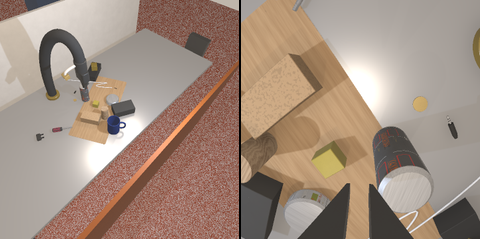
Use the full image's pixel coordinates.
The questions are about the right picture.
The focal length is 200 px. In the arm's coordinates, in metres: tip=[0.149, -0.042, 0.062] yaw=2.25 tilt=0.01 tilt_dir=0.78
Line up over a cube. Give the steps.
Cube: pixel (329, 159)
Where the gripper would land: (361, 132)
Offset right in the picture ≈ -0.042 m
Offset up in the picture ≈ -0.029 m
Picture right, in the arm's axes = (cos(yaw), sin(yaw)) = (cos(2.25), sin(2.25)) = (-0.628, 0.778)
Picture up, in the arm's axes = (-sin(yaw), cos(yaw)) = (-0.778, -0.628)
Move = offset right * picture right + offset up * picture up = -0.042 * (-0.628, 0.778) + (-0.029) * (-0.778, -0.628) = (0.049, -0.014) m
Target = tip + move = (0.149, -0.042) + (0.049, -0.014) = (0.198, -0.056) m
Distance to move = sqrt(0.049^2 + (-0.014)^2) = 0.051 m
Lined up already (within 0.02 m)? 0.051 >= 0.02, so no
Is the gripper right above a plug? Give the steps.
Plug: pixel (452, 128)
Where the gripper would land: (361, 132)
Offset right in the picture ≈ 0.138 m
Offset up in the picture ≈ 0.013 m
Picture right, in the arm's axes = (cos(yaw), sin(yaw)) = (cos(2.25), sin(2.25)) = (-0.628, 0.778)
Picture up, in the arm's axes = (-sin(yaw), cos(yaw)) = (-0.778, -0.628)
Move = offset right * picture right + offset up * picture up = 0.138 * (-0.628, 0.778) + 0.013 * (-0.778, -0.628) = (-0.097, 0.099) m
Target = tip + move = (0.149, -0.042) + (-0.097, 0.099) = (0.052, 0.057) m
Distance to move = sqrt((-0.097)^2 + 0.099^2) = 0.139 m
Lined up (within 0.02 m)? 0.139 >= 0.02, so no
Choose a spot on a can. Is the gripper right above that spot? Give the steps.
Can: pixel (400, 171)
Where the gripper would land: (361, 132)
Offset right in the picture ≈ 0.035 m
Offset up in the picture ≈ 0.009 m (measured in the arm's xy plane; from this camera angle, the point appears below the landing spot)
Picture right, in the arm's axes = (cos(yaw), sin(yaw)) = (cos(2.25), sin(2.25)) = (-0.628, 0.778)
Picture up, in the arm's axes = (-sin(yaw), cos(yaw)) = (-0.778, -0.628)
Move = offset right * picture right + offset up * picture up = 0.035 * (-0.628, 0.778) + 0.009 * (-0.778, -0.628) = (-0.029, 0.022) m
Target = tip + move = (0.149, -0.042) + (-0.029, 0.022) = (0.120, -0.020) m
Distance to move = sqrt((-0.029)^2 + 0.022^2) = 0.036 m
Lined up (within 0.02 m)? 0.036 >= 0.02, so no
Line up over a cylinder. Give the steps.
Cylinder: pixel (250, 157)
Where the gripper would land: (361, 132)
Offset right in the picture ≈ -0.137 m
Offset up in the picture ≈ -0.014 m
Picture right, in the arm's axes = (cos(yaw), sin(yaw)) = (cos(2.25), sin(2.25)) = (-0.628, 0.778)
Picture up, in the arm's axes = (-sin(yaw), cos(yaw)) = (-0.778, -0.628)
Move = offset right * picture right + offset up * picture up = -0.137 * (-0.628, 0.778) + (-0.014) * (-0.778, -0.628) = (0.097, -0.098) m
Target = tip + move = (0.149, -0.042) + (0.097, -0.098) = (0.246, -0.140) m
Distance to move = sqrt(0.097^2 + (-0.098)^2) = 0.138 m
Lined up already (within 0.02 m)? 0.138 >= 0.02, so no
